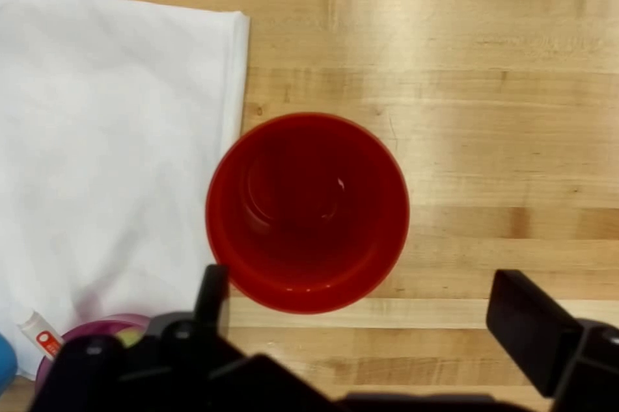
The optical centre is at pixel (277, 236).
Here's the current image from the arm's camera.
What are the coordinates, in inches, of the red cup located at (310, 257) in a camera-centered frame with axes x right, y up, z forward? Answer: (0.8, -0.5, 11.1)
